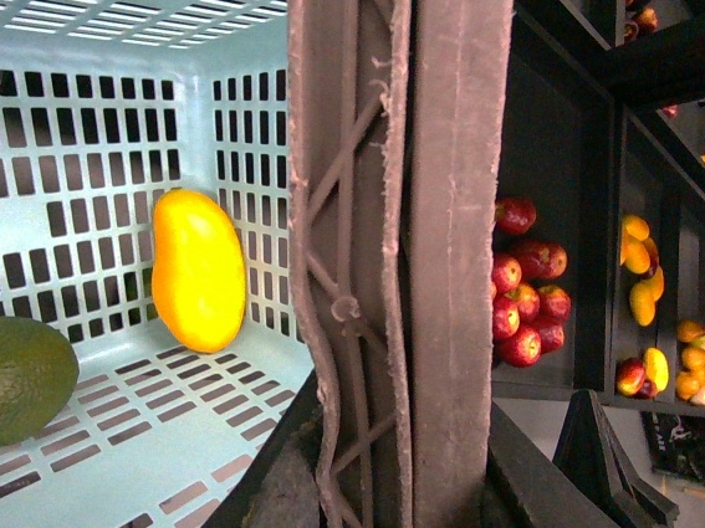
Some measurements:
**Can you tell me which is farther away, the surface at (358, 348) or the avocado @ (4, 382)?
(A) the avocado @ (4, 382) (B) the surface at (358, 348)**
(A)

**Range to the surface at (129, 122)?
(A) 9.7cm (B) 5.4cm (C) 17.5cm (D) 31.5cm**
(D)

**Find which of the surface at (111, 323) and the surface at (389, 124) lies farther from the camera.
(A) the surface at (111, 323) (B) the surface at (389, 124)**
(A)

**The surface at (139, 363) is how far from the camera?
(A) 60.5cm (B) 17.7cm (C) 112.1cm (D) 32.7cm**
(D)

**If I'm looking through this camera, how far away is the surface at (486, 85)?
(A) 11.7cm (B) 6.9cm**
(B)

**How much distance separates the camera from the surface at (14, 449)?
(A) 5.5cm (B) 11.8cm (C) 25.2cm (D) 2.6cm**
(C)

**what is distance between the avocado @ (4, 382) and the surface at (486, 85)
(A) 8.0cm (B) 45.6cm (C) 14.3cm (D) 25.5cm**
(D)

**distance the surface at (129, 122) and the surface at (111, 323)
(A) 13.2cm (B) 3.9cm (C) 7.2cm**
(A)

